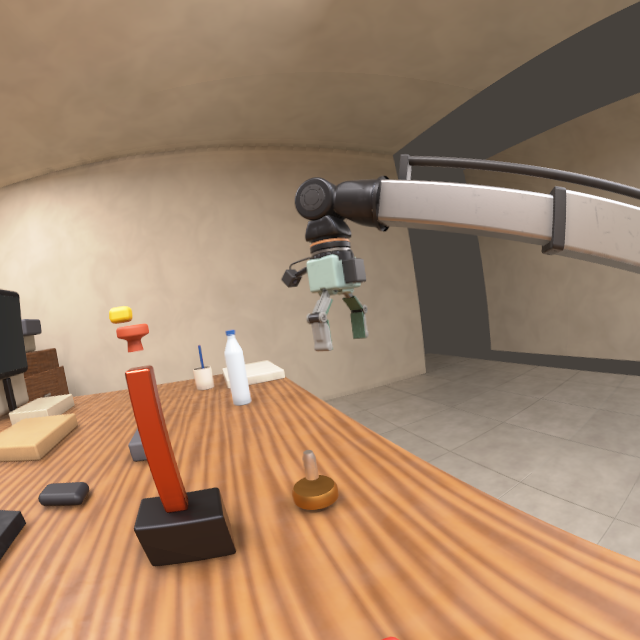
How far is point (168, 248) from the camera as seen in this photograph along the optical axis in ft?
9.47

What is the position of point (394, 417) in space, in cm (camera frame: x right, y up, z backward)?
(66.3, -86.7, -266.6)

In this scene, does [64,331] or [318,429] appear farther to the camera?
[64,331]

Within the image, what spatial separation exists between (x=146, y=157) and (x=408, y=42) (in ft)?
9.19

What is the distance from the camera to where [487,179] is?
13.327ft

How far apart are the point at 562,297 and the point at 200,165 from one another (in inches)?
184.61

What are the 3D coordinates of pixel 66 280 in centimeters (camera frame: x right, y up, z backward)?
(-259.0, 40.4, -248.2)

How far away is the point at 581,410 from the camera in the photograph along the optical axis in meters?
1.82

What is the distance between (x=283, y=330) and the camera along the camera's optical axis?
10.886ft

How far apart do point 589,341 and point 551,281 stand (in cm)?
95.6

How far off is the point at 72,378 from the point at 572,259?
19.372ft

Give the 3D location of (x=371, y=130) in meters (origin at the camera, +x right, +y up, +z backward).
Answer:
(0.592, 2.177, -3.146)

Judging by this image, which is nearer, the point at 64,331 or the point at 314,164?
the point at 64,331

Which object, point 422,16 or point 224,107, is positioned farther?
point 224,107

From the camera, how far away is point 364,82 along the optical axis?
7.321ft

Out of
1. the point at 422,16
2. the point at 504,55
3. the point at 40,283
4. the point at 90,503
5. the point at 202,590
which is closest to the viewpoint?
the point at 202,590

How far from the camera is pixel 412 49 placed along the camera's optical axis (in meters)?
1.77

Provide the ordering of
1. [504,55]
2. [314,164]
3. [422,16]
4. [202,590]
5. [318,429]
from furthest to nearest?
[314,164] → [504,55] → [422,16] → [318,429] → [202,590]

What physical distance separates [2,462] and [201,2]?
2.39m

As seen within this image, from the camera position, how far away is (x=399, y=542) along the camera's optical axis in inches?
12.44

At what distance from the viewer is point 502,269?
164.56 inches

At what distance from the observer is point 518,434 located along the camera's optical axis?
1817 mm

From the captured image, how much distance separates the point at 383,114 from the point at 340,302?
7.078 ft
